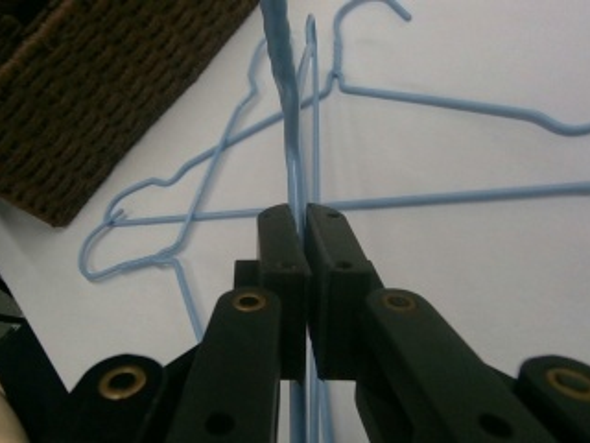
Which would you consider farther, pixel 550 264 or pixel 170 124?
pixel 170 124

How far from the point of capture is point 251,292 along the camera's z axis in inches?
2.96

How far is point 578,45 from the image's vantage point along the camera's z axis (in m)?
0.248

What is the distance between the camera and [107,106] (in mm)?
331

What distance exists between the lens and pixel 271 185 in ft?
0.937

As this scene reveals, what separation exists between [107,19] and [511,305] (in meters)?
0.335

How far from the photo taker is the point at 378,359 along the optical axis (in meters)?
0.067

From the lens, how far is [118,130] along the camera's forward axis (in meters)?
0.347

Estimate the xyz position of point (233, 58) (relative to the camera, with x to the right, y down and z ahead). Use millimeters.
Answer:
(-58, -152, 370)

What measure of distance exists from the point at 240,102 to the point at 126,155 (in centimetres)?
12.4

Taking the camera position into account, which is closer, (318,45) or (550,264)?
(550,264)

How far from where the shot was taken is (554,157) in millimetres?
223

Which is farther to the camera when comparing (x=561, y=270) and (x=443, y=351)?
(x=561, y=270)

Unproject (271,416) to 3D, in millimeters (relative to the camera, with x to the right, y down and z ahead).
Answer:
(-3, 23, 48)

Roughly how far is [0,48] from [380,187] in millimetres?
491

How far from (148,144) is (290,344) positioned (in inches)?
12.80

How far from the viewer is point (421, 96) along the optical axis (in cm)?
27.0

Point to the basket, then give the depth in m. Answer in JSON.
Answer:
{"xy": [65, 102], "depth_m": 0.306}
